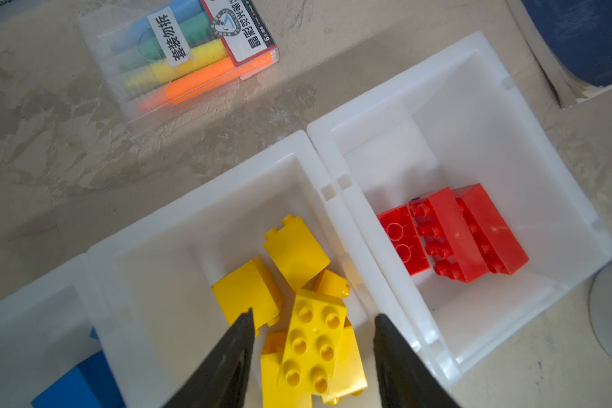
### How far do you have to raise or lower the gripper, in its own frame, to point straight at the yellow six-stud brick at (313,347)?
Down by 4.7 centimetres.

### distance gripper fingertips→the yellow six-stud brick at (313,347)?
5.2 centimetres.

